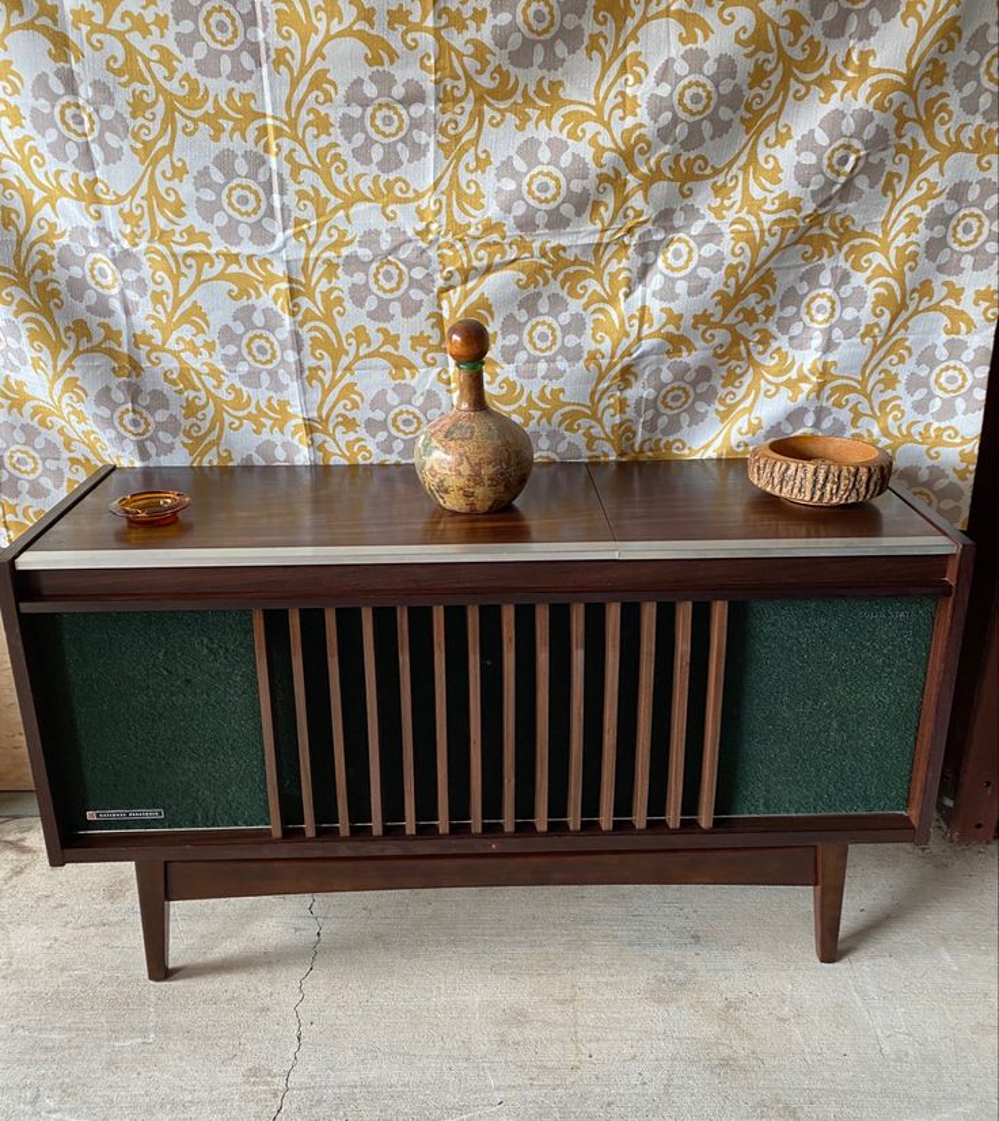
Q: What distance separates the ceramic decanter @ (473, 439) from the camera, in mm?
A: approximately 1765 millimetres
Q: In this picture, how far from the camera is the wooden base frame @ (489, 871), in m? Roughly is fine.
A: approximately 1.89 metres
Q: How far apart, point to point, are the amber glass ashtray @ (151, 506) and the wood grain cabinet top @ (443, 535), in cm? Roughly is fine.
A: approximately 37 centimetres
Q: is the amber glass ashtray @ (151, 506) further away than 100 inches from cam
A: no
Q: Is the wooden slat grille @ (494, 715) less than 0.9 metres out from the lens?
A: no
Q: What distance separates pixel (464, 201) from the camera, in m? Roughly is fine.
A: approximately 1.92 metres
